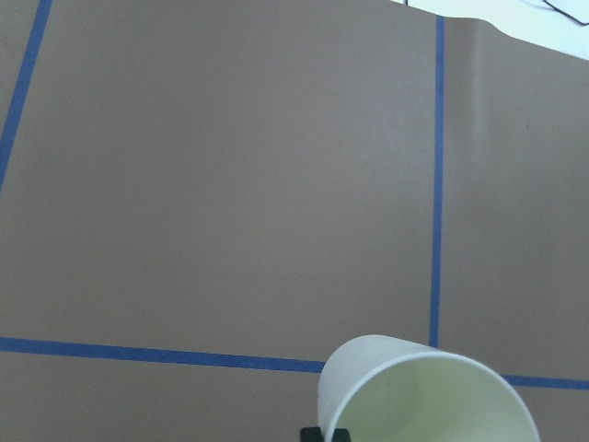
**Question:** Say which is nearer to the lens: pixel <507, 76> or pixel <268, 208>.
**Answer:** pixel <268, 208>

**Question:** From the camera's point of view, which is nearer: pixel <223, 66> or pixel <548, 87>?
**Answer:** pixel <223, 66>

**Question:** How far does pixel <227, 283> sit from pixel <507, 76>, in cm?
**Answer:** 45.2

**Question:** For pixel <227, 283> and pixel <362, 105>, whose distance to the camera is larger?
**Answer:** pixel <362, 105>

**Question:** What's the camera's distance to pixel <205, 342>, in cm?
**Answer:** 37.8

